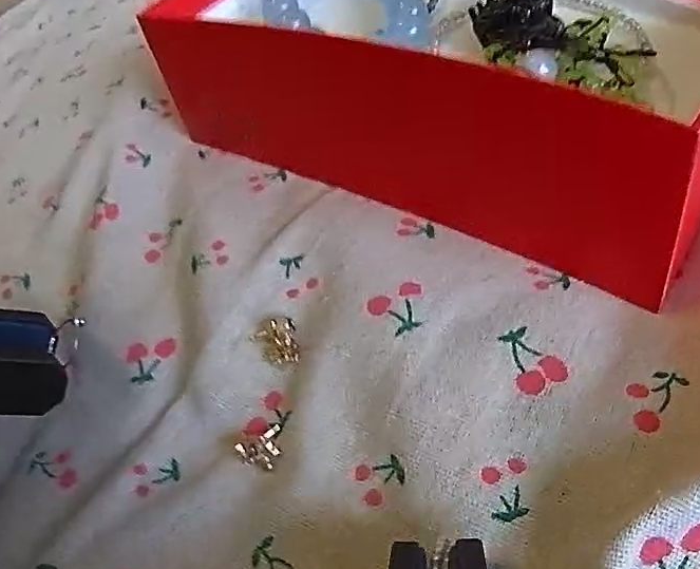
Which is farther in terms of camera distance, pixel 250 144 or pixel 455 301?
pixel 250 144

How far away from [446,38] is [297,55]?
4.6 centimetres

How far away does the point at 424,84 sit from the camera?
0.477 ft

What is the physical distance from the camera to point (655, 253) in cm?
13.4

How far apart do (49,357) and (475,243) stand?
0.392 ft

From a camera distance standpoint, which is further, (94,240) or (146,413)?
(94,240)

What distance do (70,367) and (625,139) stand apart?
162 mm

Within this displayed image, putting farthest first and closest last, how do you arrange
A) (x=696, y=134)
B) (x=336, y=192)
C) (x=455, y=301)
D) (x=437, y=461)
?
(x=336, y=192) > (x=455, y=301) > (x=437, y=461) > (x=696, y=134)

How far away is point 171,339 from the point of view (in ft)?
0.586

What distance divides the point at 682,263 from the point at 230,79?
0.141m

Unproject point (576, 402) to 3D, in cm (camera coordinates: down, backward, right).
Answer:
(2.5, -13.3, 4.9)

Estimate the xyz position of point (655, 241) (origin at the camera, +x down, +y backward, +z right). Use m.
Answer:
(-0.011, -0.132, 0.066)

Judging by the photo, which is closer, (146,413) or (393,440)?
(393,440)

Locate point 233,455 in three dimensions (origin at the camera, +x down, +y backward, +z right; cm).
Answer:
(4.0, -15.1, -2.9)

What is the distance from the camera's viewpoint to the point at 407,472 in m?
0.136

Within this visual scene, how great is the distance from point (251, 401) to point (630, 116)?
10.9cm

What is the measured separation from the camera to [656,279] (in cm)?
13.9

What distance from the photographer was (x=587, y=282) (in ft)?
0.513

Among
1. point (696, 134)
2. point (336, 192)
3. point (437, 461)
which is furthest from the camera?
point (336, 192)

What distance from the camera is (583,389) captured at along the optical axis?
0.444 ft

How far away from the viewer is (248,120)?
0.204m

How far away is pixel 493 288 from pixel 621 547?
0.242 ft

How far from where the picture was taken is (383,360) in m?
0.154
